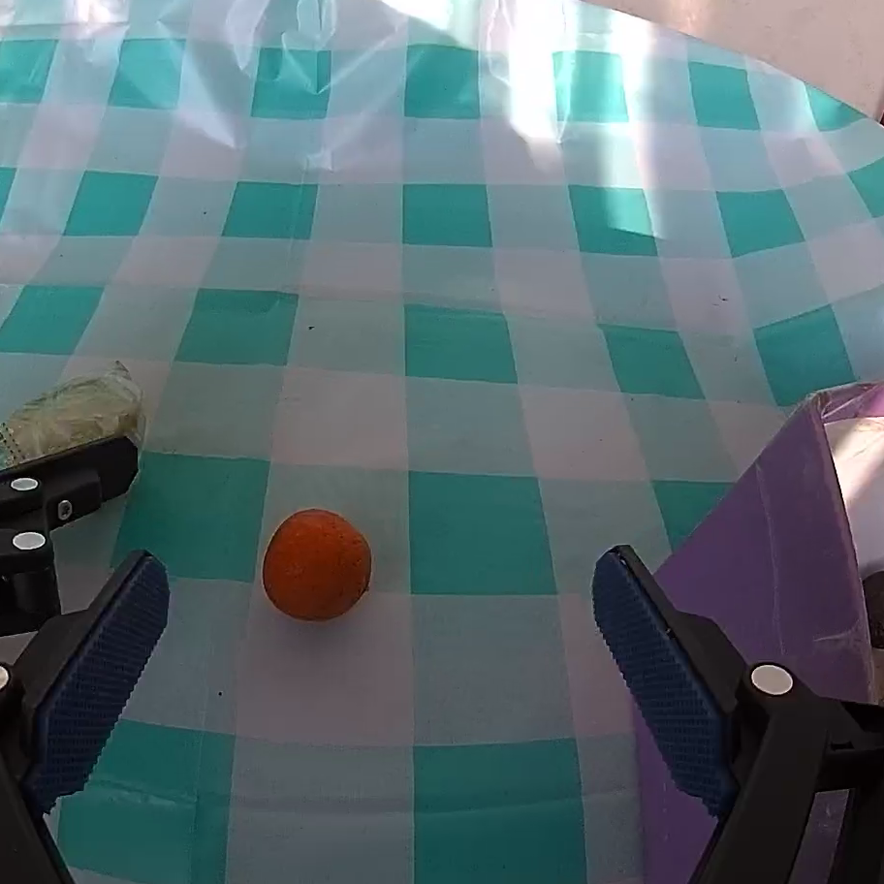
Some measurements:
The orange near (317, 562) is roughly 3 centimetres across.
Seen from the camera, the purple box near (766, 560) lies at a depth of 12 centimetres.
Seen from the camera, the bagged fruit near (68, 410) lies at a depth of 19 centimetres.
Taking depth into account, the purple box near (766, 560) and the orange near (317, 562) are 13 centimetres apart.
